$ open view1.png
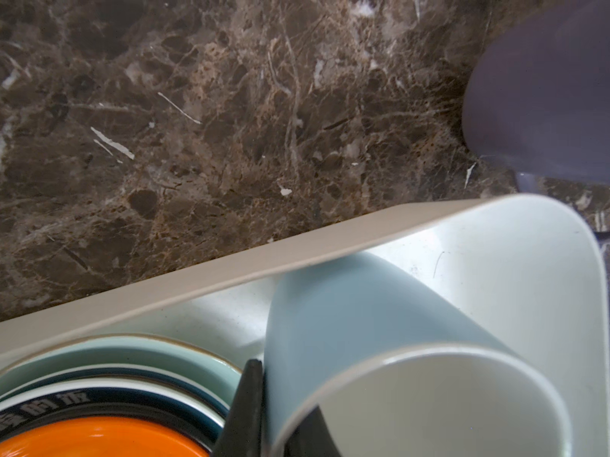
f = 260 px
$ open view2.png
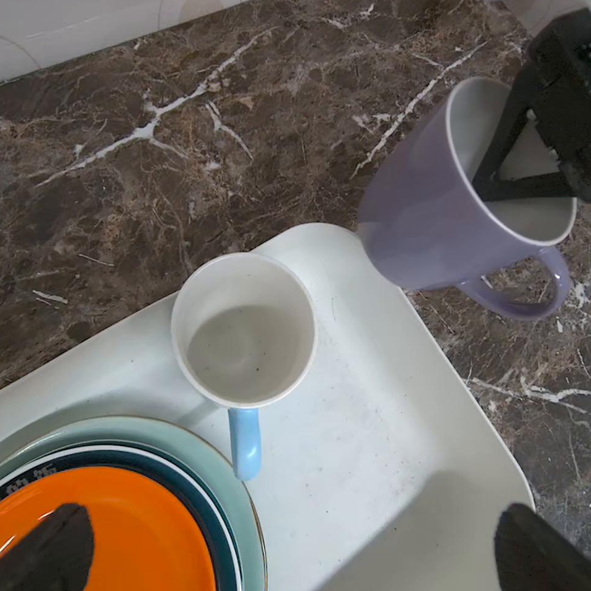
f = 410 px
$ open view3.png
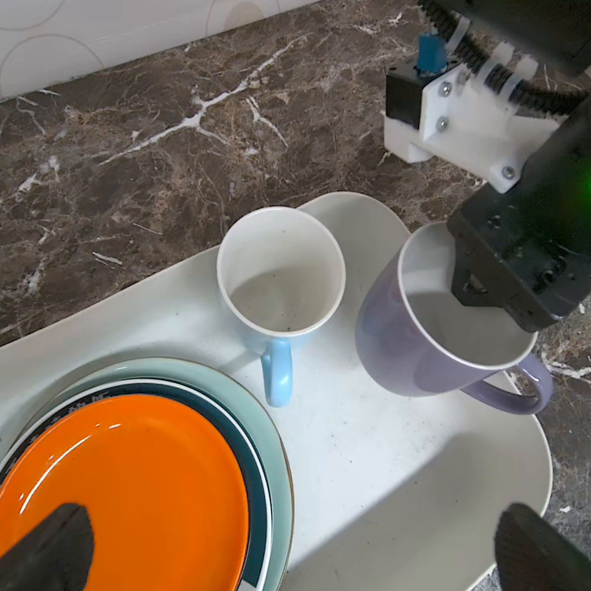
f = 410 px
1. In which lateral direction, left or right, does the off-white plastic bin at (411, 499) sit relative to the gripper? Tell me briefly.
Looks like right.
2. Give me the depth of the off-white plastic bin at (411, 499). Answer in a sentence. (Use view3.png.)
The depth is 32.7 cm.
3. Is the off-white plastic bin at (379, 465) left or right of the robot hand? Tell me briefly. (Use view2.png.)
Going by the photo, right.
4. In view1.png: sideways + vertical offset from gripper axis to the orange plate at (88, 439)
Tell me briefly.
Just 8.2 cm to the left and 4.3 cm down.
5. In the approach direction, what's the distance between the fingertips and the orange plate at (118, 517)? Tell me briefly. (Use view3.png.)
11.4 cm along the approach axis.
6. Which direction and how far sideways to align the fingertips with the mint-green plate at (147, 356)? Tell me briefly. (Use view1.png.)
Should be 6.5 cm to the left.
